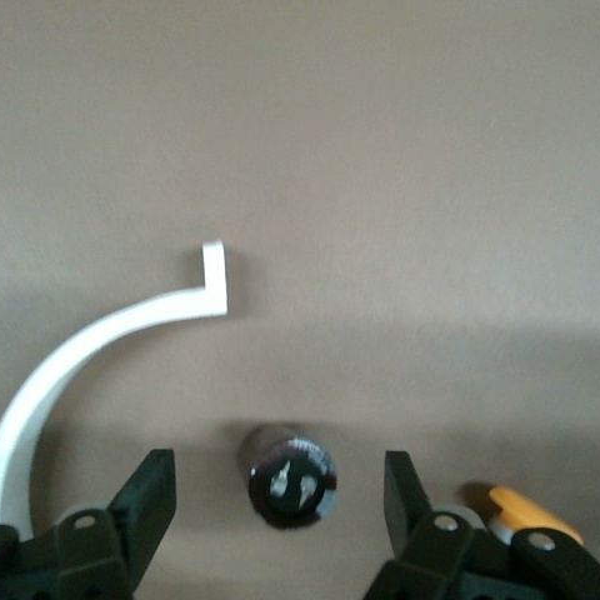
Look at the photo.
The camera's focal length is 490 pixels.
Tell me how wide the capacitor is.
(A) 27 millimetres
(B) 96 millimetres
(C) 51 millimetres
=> (A) 27 millimetres
